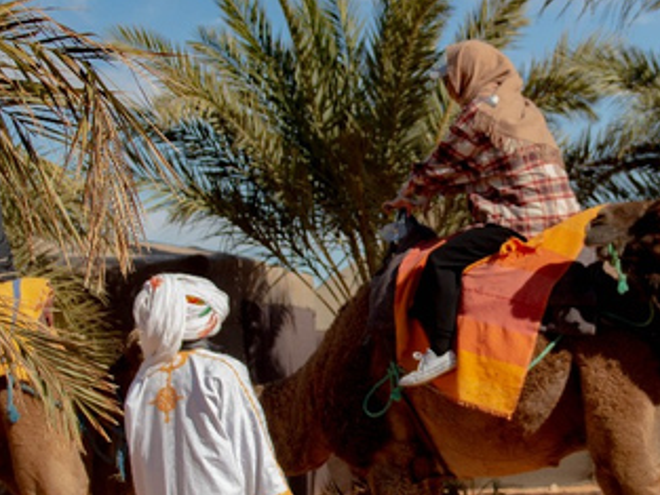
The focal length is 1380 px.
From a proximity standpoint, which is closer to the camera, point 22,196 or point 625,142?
point 22,196

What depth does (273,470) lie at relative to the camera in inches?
200

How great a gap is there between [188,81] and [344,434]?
7372mm

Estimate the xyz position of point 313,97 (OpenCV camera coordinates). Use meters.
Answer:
(-0.15, -1.42, 13.28)

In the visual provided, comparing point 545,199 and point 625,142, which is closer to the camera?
point 545,199

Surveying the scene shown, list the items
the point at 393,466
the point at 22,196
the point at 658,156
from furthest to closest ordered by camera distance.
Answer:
1. the point at 658,156
2. the point at 393,466
3. the point at 22,196

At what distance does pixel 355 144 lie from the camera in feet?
43.2

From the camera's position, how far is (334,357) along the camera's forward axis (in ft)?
21.3

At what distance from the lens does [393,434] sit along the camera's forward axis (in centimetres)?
618

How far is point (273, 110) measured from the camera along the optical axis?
13.5m

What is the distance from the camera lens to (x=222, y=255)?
14993 mm

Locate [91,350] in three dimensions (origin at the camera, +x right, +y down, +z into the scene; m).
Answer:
(-1.10, 0.48, 6.61)

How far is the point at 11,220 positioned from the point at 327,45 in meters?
5.71

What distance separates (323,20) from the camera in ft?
44.1

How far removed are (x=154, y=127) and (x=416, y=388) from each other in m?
1.68

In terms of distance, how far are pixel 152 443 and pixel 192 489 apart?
0.86ft

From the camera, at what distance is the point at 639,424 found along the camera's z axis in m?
5.54

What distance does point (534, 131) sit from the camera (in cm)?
608

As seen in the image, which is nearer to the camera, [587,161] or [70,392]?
[70,392]

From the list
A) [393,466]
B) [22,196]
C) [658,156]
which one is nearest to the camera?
[22,196]

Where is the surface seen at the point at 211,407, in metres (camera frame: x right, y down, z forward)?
(-0.42, 0.58, 5.11)

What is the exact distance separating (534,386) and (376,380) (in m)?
0.84

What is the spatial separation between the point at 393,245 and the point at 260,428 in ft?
5.34
